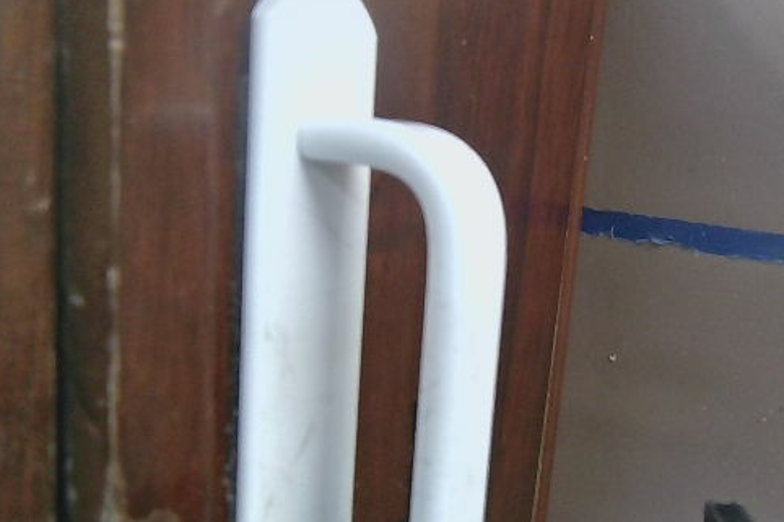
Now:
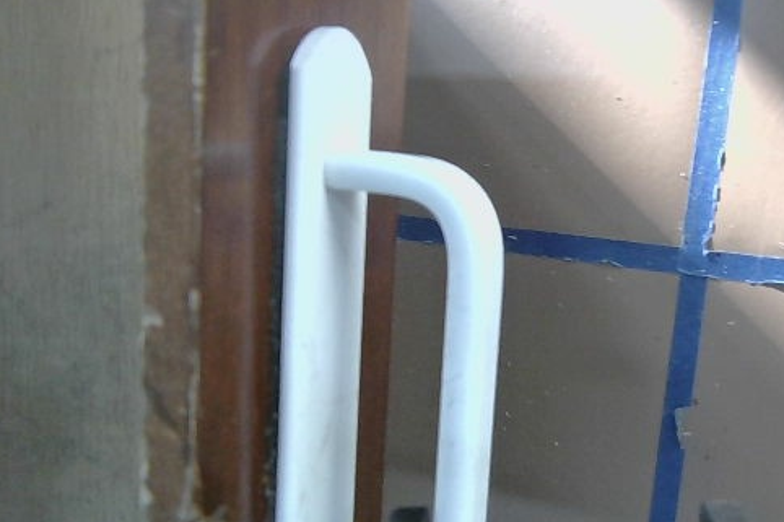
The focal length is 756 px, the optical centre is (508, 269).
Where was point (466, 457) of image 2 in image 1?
moved
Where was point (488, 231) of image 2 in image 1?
moved
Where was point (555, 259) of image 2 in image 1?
out of view
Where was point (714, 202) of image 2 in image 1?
out of view
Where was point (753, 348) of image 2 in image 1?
out of view
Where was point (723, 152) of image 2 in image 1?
out of view
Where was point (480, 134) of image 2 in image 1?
out of view
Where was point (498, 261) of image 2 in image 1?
moved
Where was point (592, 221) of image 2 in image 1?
out of view
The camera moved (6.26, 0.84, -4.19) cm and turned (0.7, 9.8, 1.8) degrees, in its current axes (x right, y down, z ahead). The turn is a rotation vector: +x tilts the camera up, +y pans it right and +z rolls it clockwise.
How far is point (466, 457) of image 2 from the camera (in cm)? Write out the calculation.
Match in image 1: it moved, so can't triangulate
Estimated depth ≈ 13.3 cm
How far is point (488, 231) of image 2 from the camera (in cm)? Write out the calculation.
Match in image 1: it moved, so can't triangulate
Estimated depth ≈ 12.8 cm
